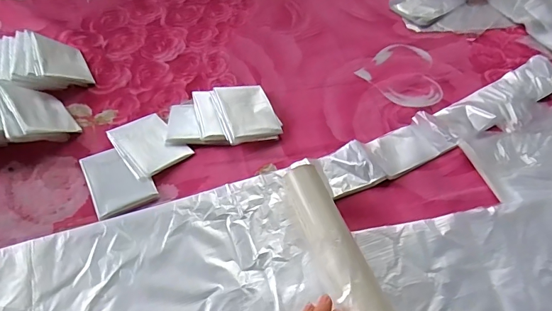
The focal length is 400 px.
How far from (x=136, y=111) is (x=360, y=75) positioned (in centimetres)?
29.9

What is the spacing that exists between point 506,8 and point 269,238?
0.536 m

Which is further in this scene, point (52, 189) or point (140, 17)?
point (140, 17)

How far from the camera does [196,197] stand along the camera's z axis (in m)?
0.417

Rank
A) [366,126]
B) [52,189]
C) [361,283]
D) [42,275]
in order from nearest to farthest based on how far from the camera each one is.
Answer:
[361,283]
[42,275]
[52,189]
[366,126]

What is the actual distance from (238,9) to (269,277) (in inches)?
17.49

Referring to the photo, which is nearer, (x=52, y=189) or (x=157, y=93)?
(x=52, y=189)

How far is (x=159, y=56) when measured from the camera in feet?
1.840

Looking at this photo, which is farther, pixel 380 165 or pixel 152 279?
pixel 380 165

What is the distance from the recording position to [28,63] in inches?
19.13

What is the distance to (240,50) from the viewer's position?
0.571 metres

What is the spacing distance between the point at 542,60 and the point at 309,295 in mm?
469

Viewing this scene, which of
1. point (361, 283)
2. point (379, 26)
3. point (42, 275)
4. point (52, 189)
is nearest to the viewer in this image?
point (361, 283)

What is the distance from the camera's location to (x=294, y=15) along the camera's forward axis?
24.52 inches

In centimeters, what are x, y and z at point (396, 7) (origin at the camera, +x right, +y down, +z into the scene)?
(19.1, -23.5, 62.9)

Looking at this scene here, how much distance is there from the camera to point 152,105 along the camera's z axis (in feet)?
1.648

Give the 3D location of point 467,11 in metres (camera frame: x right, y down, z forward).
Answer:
(0.305, -0.229, 0.631)

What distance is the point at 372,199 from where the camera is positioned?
42.4 centimetres

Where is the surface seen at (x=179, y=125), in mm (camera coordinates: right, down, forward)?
(-117, -36, 478)

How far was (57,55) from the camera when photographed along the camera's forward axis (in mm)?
515

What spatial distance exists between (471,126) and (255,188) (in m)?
0.269

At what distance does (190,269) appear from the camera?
370mm

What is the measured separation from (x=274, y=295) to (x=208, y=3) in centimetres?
48.2
